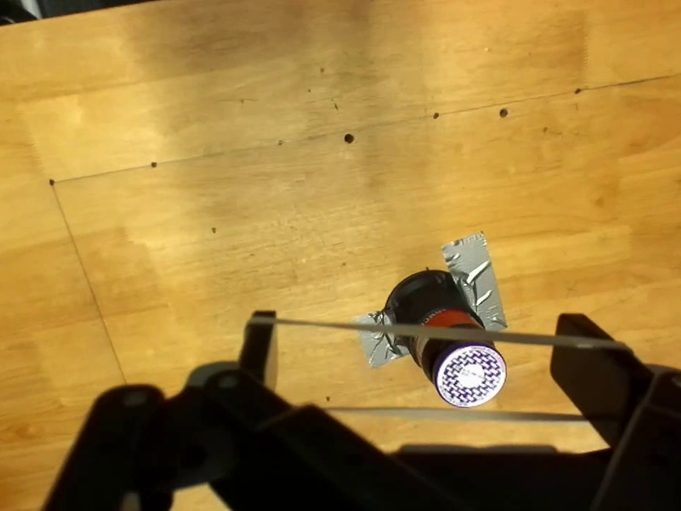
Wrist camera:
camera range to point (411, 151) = 0.539m
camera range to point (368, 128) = 0.527m
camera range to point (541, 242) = 0.589m
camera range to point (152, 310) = 0.568m
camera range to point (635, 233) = 0.599m
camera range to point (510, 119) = 0.540m
